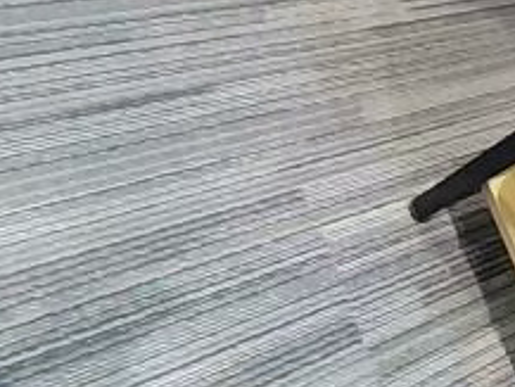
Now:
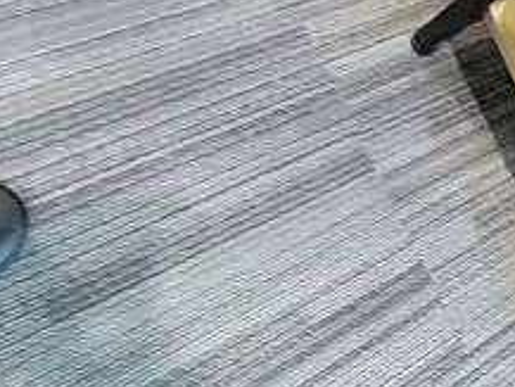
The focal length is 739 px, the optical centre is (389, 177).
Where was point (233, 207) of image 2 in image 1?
[208, 378]
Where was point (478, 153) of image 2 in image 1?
[471, 327]
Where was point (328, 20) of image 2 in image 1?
[327, 183]
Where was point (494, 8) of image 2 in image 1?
[493, 183]
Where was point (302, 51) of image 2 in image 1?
[297, 213]
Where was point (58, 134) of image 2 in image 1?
[35, 291]
